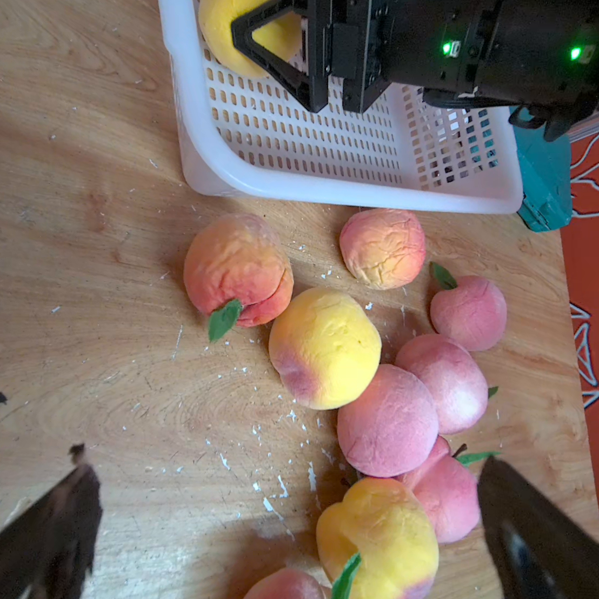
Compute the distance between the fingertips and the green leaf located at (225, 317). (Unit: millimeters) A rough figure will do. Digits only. 139
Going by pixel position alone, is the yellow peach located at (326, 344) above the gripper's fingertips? yes
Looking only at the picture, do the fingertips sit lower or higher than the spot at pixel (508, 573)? higher
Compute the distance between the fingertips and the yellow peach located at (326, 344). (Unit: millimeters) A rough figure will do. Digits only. 142
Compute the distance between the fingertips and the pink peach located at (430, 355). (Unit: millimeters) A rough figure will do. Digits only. 255
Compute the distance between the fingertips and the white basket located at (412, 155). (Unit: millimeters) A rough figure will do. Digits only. 407
